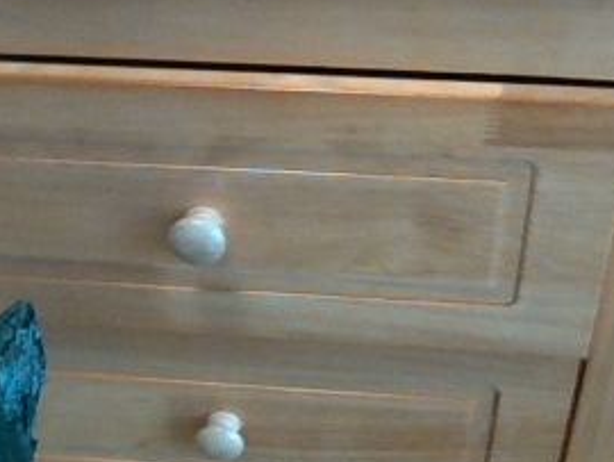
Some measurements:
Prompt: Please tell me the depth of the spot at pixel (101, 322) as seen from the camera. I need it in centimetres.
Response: Roughly 48.3 cm

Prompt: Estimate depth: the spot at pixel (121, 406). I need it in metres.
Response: Roughly 0.531 m

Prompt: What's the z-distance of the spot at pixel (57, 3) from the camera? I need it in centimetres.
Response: Roughly 36.9 cm

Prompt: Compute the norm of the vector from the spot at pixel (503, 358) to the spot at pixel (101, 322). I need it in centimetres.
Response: Roughly 21.0 cm

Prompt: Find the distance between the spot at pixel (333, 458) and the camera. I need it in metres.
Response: Roughly 0.544 m

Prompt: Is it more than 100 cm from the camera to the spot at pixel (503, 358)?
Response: No

